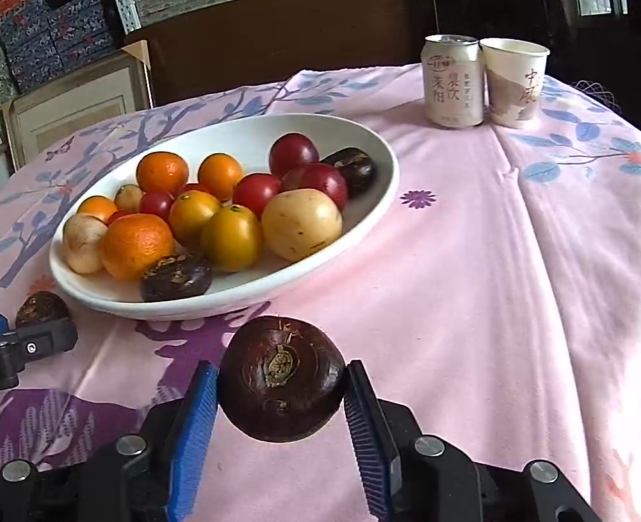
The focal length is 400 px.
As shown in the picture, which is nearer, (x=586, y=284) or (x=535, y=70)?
(x=586, y=284)

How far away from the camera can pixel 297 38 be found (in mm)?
1002

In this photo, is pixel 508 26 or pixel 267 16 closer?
pixel 508 26

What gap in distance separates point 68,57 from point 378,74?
4.006ft

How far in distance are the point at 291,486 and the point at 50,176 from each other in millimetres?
526

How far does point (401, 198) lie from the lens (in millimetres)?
282

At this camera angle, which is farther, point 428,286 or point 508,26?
point 508,26

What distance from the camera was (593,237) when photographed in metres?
0.22

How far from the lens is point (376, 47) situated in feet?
3.29

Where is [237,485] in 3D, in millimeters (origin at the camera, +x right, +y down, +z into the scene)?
(-32, 91, 140)

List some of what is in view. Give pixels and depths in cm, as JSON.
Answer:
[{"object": "pink patterned tablecloth", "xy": [568, 316], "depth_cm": 17.8}, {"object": "white oval bowl", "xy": [382, 194], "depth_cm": 23.2}, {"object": "paper cup", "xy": [515, 82], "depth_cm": 32.1}, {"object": "drink can", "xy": [453, 82], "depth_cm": 33.7}]

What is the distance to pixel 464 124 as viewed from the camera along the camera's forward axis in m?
0.36

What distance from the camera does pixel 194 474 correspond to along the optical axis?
0.254ft

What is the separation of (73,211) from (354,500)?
288mm

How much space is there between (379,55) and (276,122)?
2.719 feet

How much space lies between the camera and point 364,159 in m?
0.27

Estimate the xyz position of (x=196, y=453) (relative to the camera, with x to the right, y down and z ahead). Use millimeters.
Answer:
(-29, 46, 83)

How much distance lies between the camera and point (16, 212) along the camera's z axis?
37.8 centimetres
